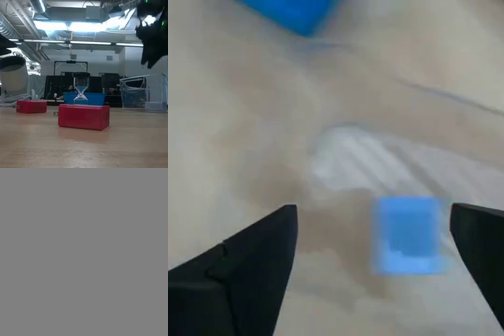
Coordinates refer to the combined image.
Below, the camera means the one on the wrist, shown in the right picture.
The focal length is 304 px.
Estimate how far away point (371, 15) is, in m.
0.276
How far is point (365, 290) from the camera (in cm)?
24.9
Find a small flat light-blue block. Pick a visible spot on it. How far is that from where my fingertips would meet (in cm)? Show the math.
Where the fingertips would meet: at (379, 218), depth ~ 10.9 cm
Small flat light-blue block: at (407, 236), depth ~ 23.0 cm
Ahead = object depth - fingertip depth = 23.0 - 10.9 = 12.1 cm
Right of the fingertips ~ 3.3 cm
Down from the fingertips ~ 3.4 cm
Total distance = sqrt(ahead**2 + right**2 + down**2) = sqrt(12.1**2 + 3.3**2 + 3.4**2) = 13.0 cm
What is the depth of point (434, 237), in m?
0.231
